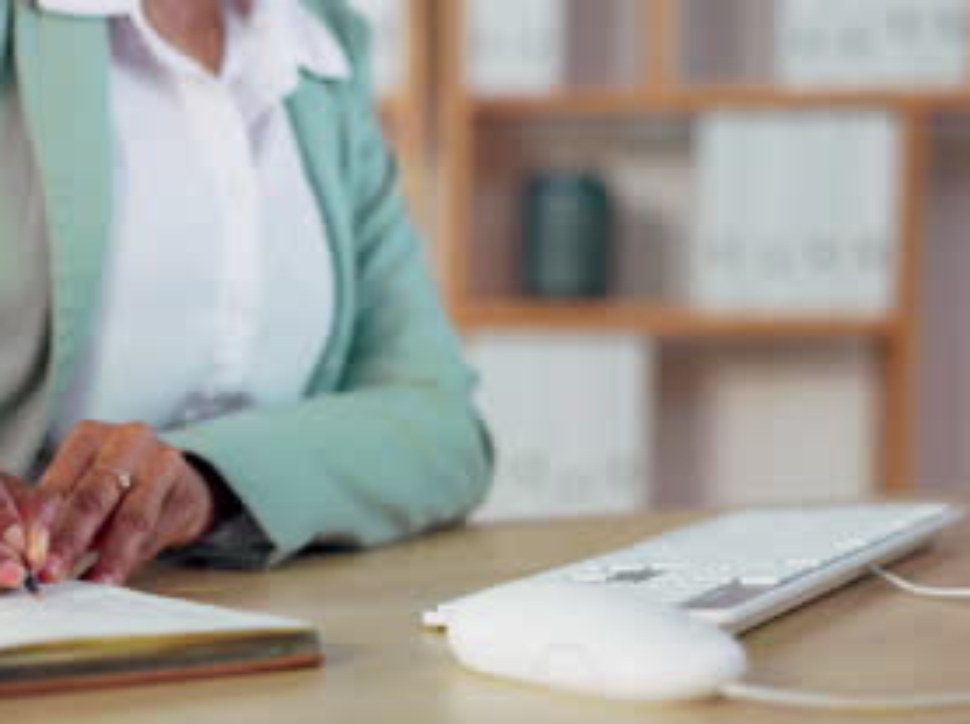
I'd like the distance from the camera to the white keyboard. around 1.092 m
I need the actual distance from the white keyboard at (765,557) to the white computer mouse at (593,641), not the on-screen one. around 0.236 m
